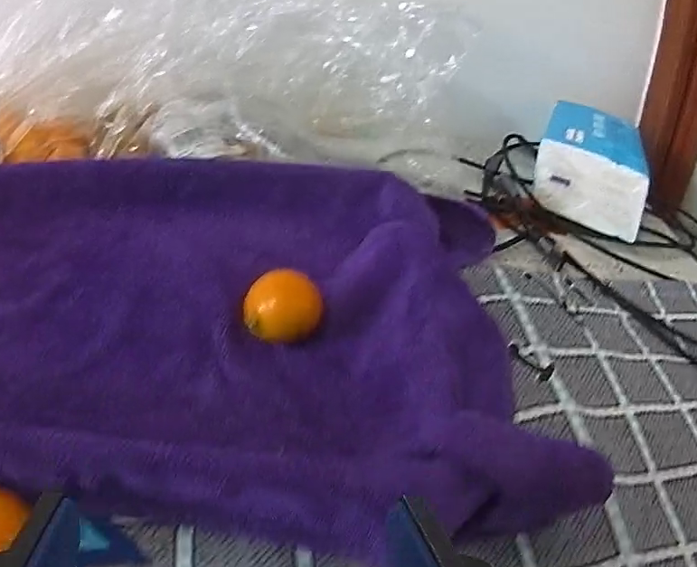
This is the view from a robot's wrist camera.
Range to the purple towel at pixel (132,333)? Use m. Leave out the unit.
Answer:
0.244
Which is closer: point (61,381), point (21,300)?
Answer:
point (61,381)
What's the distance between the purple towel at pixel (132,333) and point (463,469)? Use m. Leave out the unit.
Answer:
0.161
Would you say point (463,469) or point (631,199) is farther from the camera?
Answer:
point (631,199)
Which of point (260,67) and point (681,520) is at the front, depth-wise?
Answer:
point (681,520)
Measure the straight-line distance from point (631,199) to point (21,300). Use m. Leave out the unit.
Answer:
0.402
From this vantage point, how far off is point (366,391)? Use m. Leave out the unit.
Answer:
0.232
